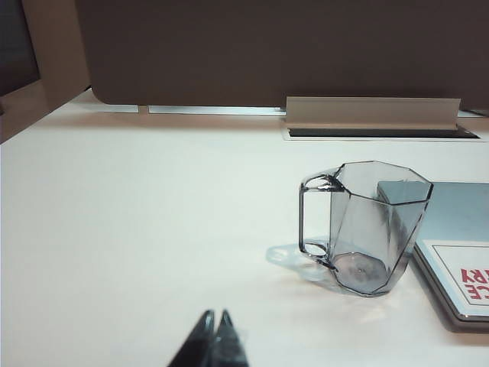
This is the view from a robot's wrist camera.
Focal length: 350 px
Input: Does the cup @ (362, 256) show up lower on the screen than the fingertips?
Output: No.
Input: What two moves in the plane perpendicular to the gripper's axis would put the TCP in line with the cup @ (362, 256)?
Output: Go 10.2cm right and 11.8cm down.
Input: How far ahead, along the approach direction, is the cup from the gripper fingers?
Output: Looks like 16.6cm.
